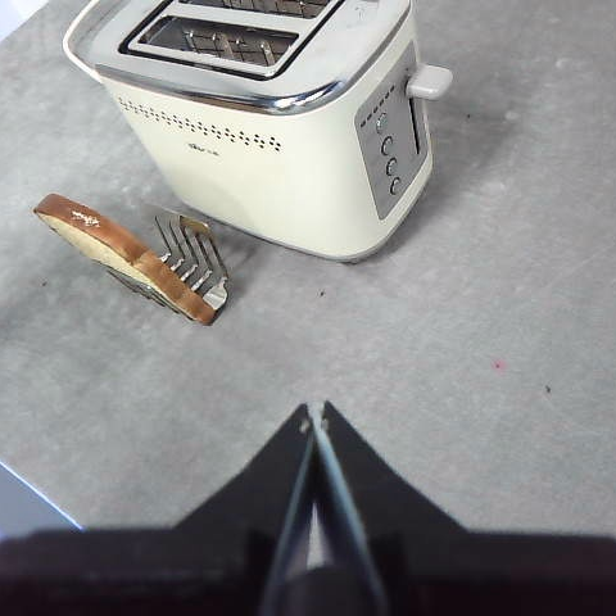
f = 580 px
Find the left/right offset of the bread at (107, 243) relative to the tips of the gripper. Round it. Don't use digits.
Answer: left: fifteen centimetres
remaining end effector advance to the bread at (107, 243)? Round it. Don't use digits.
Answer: twenty-nine centimetres
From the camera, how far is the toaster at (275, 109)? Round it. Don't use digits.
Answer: thirty-seven centimetres
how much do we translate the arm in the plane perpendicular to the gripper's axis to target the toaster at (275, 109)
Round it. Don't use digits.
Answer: left: three centimetres, then up: six centimetres
